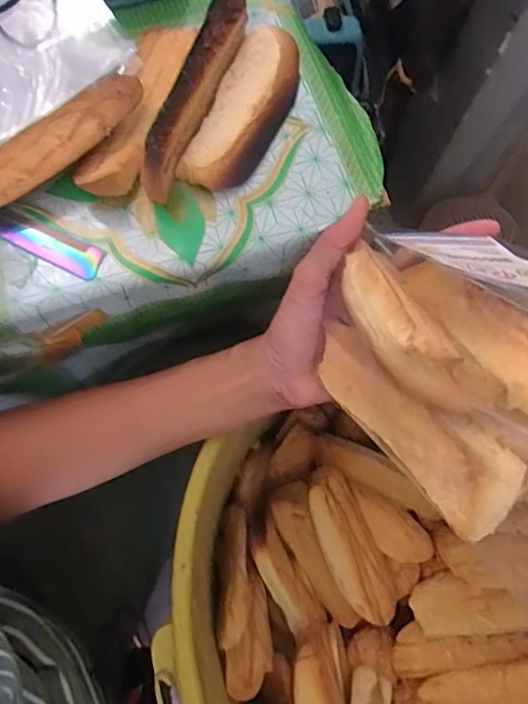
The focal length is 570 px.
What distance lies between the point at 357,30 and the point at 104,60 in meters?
0.32

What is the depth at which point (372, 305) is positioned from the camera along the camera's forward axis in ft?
0.94

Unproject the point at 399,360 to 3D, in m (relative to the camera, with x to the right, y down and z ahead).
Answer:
(0.061, 0.003, 0.262)

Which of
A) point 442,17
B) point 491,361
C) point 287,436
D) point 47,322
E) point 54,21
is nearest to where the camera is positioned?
point 491,361

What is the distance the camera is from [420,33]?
0.52 metres

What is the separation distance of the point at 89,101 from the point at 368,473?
400 millimetres

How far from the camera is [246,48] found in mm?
373

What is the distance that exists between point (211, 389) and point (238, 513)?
7.54 inches

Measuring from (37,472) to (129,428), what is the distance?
0.218 feet

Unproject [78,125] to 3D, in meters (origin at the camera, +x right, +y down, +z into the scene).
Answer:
(-0.116, -0.142, 0.341)

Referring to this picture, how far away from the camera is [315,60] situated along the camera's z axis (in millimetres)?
394

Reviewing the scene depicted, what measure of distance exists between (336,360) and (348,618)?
30.6 centimetres

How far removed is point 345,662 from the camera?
1.763ft

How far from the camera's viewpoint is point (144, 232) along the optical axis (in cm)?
34.9

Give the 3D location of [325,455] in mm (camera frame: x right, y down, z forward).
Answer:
(59, 99, 571)

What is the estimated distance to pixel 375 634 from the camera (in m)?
0.55

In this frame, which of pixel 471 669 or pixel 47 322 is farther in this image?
pixel 471 669

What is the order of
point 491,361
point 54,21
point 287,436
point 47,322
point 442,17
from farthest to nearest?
1. point 287,436
2. point 442,17
3. point 54,21
4. point 47,322
5. point 491,361

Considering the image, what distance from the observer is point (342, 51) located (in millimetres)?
567

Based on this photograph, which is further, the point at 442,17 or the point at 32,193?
the point at 442,17

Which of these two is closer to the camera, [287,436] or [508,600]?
[508,600]

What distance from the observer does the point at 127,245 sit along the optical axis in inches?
13.55

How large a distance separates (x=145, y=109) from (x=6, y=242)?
0.403ft
